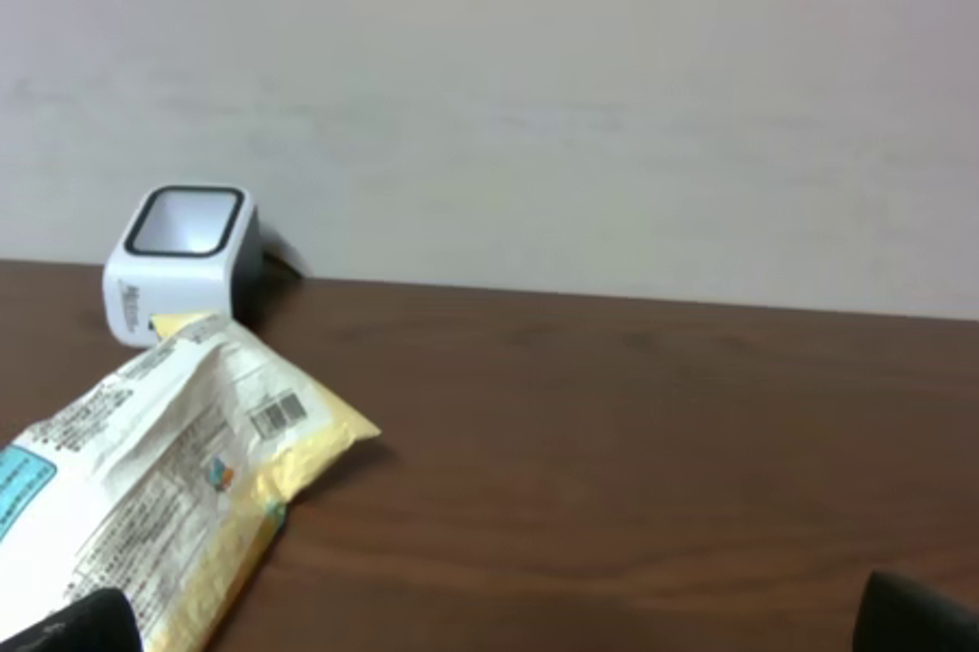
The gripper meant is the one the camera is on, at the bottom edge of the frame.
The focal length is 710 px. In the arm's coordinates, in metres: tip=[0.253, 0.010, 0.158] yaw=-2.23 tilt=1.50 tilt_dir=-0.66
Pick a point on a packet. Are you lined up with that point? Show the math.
Packet: pixel (131, 498)
Going straight down, the gripper lands: below the image
Error right in the image ≈ -0.135 m
Error up in the image ≈ 0.151 m
Image right, in the arm's axes = (cos(yaw), sin(yaw)) = (cos(-2.23), sin(-2.23)) = (-0.612, -0.790)
Image up, in the arm's axes = (-sin(yaw), cos(yaw)) = (0.790, -0.612)
Move = error right × image right + error up × image up = -0.135 × (-0.612, -0.790) + 0.151 × (0.790, -0.612) = (0.202, 0.014) m
Target = tip + move = (0.253, 0.010) + (0.202, 0.014) = (0.455, 0.024) m
Distance to move = √(0.202² + 0.014²) = 0.202 m
Lined up (within 0.02 m)? 0.202 ≥ 0.02, so no
